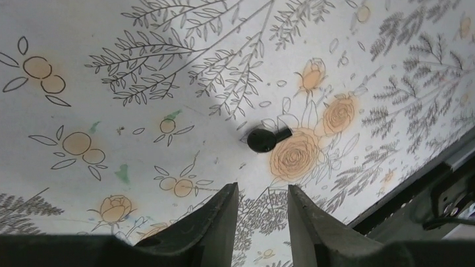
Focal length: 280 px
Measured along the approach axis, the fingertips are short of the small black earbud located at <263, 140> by 1.4 inches.
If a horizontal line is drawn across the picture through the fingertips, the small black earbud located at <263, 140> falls above it.
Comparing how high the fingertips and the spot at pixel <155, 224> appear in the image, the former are higher.
